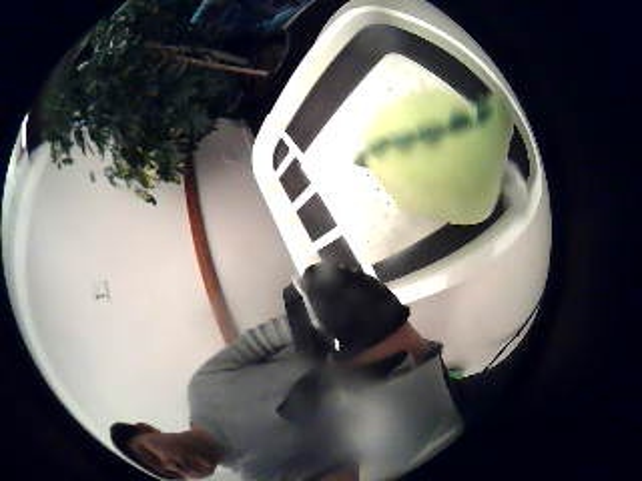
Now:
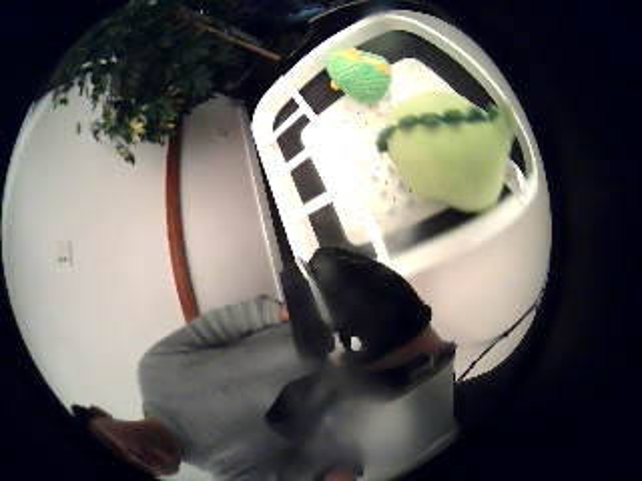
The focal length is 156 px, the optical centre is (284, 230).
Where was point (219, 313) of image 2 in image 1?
[254, 332]
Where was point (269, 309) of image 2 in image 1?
hidden
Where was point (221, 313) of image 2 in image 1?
[256, 332]
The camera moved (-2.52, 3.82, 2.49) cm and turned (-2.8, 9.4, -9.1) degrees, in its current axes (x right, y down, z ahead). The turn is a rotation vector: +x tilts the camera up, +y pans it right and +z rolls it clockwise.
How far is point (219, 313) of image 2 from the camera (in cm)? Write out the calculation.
Same point in image 1: (254, 332)
Lens distortion: too large to triangulate
Depth: about 38.3 cm
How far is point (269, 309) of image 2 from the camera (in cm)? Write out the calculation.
Same point in image 1: hidden, so can't triangulate
Depth: about 42.4 cm
